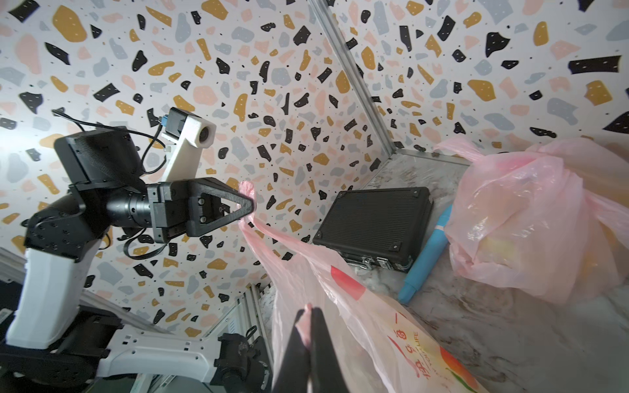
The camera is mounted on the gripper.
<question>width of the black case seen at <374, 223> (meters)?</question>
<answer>0.295 m</answer>
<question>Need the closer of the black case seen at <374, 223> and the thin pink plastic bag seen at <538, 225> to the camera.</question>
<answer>the thin pink plastic bag</answer>
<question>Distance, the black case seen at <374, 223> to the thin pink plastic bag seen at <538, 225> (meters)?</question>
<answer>0.318 m</answer>
